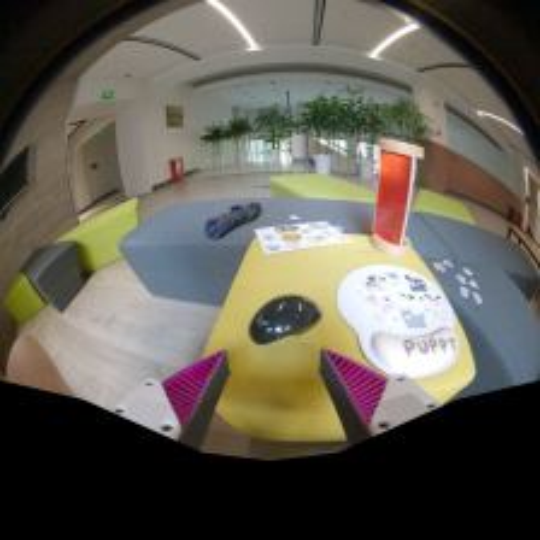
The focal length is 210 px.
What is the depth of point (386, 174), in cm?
35.8
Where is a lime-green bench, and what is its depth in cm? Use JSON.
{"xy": [97, 235], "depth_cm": 114.2}
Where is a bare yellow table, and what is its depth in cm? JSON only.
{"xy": [254, 362], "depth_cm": 23.9}
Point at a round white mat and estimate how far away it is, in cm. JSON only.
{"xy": [398, 312], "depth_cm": 27.5}
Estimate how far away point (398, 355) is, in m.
0.201
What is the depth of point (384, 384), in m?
0.085
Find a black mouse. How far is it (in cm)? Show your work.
Location: (285, 317)
Edge pixels: (250, 327), (316, 307)
Apparent size = √((316 − 250)² + (327 − 307)²) = 69 px
Physical size ≈ 9.2 cm
Distance = focal length × physical size / apparent size = 210 × 9.2 / 69 = 28.0 cm
